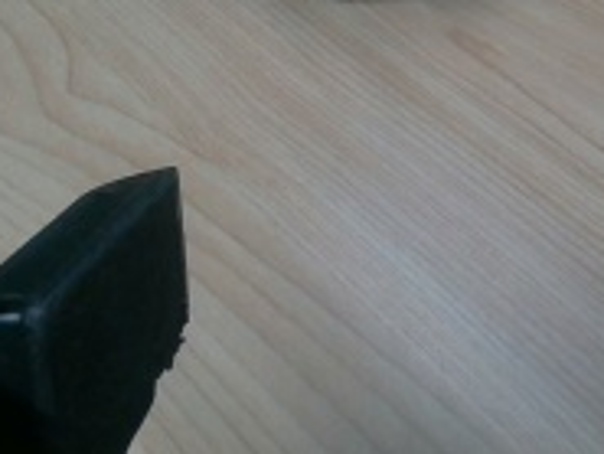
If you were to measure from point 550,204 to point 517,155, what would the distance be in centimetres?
1.9

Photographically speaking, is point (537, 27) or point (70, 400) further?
point (537, 27)

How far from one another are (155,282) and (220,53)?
6.58 inches

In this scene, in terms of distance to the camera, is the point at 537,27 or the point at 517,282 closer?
the point at 517,282

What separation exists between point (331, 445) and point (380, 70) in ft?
0.399

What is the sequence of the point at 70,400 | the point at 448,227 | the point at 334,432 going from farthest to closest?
1. the point at 448,227
2. the point at 334,432
3. the point at 70,400

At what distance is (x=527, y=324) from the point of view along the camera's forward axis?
171mm

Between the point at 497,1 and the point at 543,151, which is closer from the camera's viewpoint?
the point at 543,151

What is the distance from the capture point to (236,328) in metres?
0.182

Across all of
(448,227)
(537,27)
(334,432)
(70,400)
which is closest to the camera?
(70,400)

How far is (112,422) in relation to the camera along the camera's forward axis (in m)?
0.080

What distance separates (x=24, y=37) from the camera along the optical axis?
10.23 inches

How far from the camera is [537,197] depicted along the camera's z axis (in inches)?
7.56

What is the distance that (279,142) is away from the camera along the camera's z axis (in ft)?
0.709

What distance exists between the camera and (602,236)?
182mm

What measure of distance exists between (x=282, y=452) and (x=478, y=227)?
7.6cm

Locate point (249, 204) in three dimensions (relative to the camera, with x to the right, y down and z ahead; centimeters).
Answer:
(-1.4, -0.7, 20.4)

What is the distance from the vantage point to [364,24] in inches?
9.54

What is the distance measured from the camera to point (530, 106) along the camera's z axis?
0.212 m

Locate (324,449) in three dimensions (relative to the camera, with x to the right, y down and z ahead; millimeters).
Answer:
(6, 49, 162)

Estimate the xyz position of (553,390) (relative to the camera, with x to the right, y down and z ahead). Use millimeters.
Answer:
(58, 38, 161)

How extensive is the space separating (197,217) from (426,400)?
82mm

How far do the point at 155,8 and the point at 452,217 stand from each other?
0.140 meters
